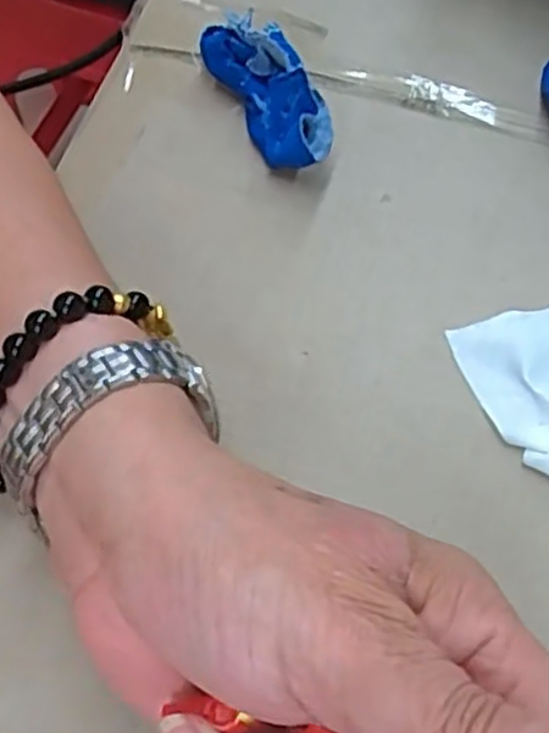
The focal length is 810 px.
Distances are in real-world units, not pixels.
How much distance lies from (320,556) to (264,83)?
18.9 centimetres

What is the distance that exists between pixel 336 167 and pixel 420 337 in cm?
7.3

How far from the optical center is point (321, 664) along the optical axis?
158 millimetres

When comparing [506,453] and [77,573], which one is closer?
[77,573]

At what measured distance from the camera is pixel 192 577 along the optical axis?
16.7 centimetres

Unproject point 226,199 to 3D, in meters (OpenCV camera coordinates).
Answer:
(-0.016, -0.059, 0.294)

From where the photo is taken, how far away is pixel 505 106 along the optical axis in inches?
11.83

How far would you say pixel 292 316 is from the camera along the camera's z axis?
27.0 centimetres

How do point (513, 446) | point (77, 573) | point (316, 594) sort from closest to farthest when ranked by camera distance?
point (316, 594)
point (77, 573)
point (513, 446)

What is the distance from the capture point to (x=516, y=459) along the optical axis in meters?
0.24

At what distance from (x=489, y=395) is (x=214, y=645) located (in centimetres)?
12.5

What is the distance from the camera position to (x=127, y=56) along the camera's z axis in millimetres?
333

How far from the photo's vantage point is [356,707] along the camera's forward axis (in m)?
0.16

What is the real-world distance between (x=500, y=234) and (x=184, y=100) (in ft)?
0.43

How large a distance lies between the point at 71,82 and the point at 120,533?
34.5 centimetres

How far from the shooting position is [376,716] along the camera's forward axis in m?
0.16

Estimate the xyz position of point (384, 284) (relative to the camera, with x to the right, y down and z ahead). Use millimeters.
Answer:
(38, -28, 273)

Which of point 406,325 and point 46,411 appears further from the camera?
point 406,325

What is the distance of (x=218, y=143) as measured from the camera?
307mm

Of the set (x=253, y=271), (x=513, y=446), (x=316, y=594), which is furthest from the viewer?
(x=253, y=271)

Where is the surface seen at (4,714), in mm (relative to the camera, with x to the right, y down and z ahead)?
(-71, 94, 231)

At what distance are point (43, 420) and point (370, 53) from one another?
19.4 centimetres

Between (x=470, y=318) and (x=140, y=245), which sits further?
(x=140, y=245)
